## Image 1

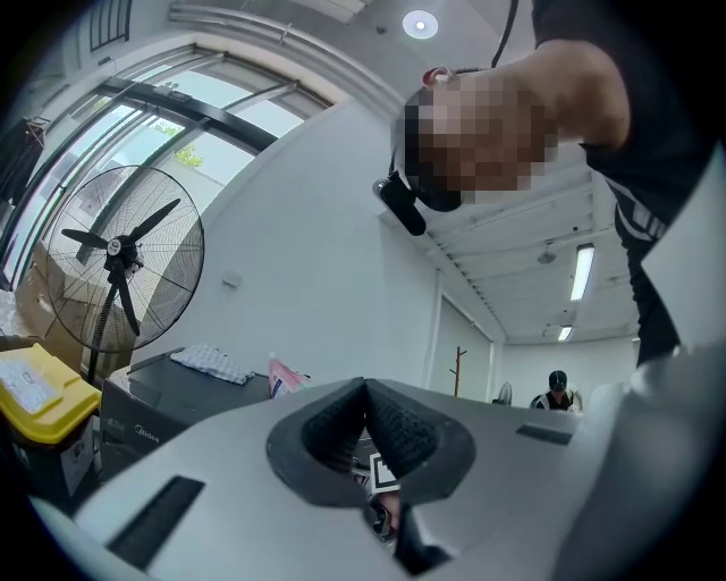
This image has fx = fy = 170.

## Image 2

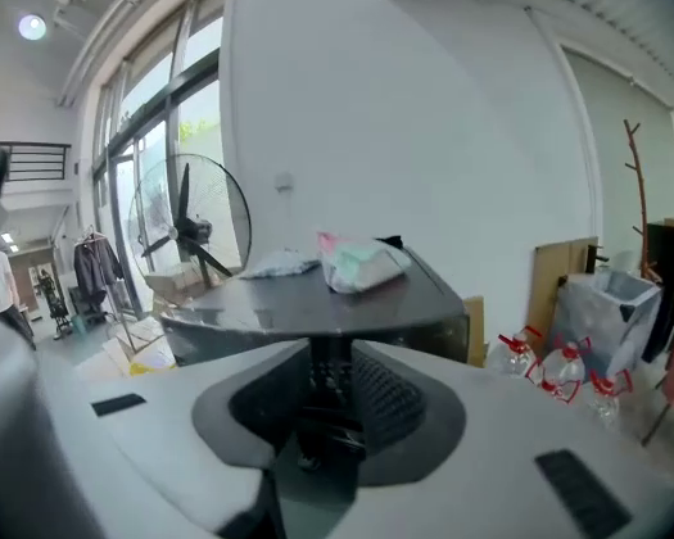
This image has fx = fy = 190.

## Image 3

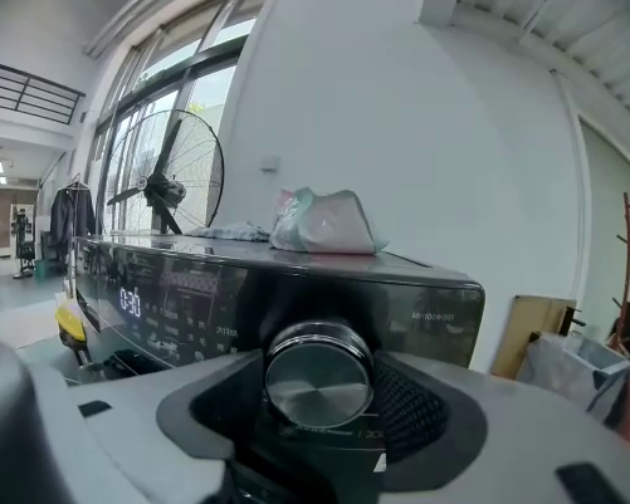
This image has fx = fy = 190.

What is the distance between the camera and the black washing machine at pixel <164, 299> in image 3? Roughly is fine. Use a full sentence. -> The camera depth at the black washing machine at pixel <164, 299> in image 3 is 13 centimeters.
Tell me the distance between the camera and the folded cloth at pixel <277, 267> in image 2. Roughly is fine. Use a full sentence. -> Along the camera's viewing axis, the folded cloth at pixel <277, 267> in image 2 is 61 centimeters out.
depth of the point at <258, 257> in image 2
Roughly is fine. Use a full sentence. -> Along the camera's viewing axis, the point at <258, 257> in image 2 is 122 centimeters out.
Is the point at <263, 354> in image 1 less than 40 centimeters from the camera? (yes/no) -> No
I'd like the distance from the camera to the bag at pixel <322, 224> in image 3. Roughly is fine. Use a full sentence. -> The camera depth at the bag at pixel <322, 224> in image 3 is 23 centimeters.
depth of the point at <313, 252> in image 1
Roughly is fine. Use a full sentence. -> Looking through the camera, the point at <313, 252> in image 1 is about 126 centimeters away.
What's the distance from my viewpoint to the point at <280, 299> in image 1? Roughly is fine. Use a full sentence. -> Along the camera's viewing axis, the point at <280, 299> in image 1 is 107 centimeters out.
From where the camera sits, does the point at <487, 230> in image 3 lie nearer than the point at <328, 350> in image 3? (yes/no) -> No
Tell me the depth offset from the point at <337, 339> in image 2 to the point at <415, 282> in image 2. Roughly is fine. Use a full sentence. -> The point at <415, 282> in image 2 is more remote from the camera than the point at <337, 339> in image 2 by 12 centimeters.
